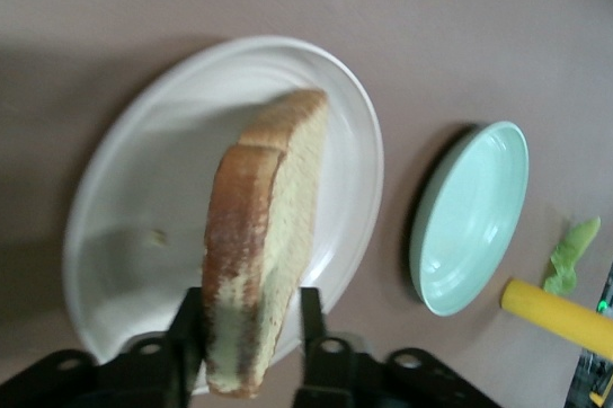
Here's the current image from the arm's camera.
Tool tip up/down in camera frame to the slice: up
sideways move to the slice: right by 0.5 cm
